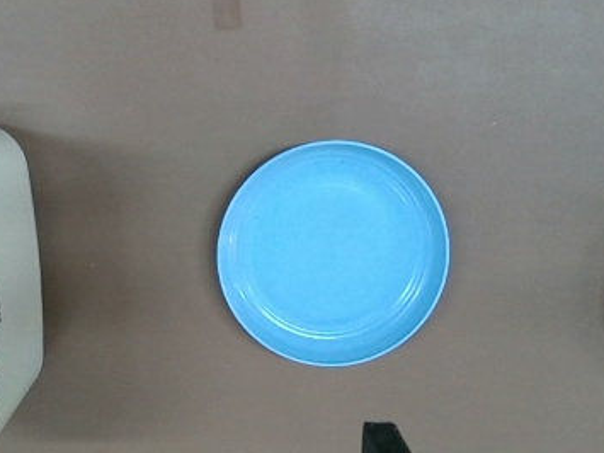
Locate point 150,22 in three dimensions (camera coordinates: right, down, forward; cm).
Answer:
(-12.8, -17.3, 53.9)

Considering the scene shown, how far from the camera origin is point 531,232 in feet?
2.020

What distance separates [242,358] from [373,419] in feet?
0.444

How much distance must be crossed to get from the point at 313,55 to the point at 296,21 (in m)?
0.032

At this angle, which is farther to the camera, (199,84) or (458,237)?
(458,237)

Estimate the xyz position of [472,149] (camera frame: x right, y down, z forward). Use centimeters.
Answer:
(14.6, -6.8, 59.4)

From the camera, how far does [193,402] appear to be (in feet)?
2.011

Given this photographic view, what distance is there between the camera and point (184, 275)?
588 mm

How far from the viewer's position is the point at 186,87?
1.818 feet

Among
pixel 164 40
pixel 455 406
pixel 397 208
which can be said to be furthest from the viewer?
pixel 455 406

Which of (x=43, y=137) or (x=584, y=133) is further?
(x=584, y=133)

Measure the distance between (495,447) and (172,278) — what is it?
13.42 inches

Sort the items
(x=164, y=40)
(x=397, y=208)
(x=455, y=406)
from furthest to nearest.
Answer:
(x=455, y=406), (x=397, y=208), (x=164, y=40)

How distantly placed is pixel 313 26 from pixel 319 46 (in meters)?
0.018

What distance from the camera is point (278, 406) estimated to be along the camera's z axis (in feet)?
2.043

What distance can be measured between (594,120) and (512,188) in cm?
9.0

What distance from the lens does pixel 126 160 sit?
56.1 cm

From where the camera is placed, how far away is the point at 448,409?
641 millimetres

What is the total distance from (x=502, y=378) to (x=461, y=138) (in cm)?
22.5

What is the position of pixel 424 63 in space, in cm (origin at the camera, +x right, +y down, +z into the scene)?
(10.3, -13.9, 57.4)

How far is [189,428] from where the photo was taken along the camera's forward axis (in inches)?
24.31

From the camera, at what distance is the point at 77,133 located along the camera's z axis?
55.1 cm

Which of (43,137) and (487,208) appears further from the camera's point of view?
(487,208)
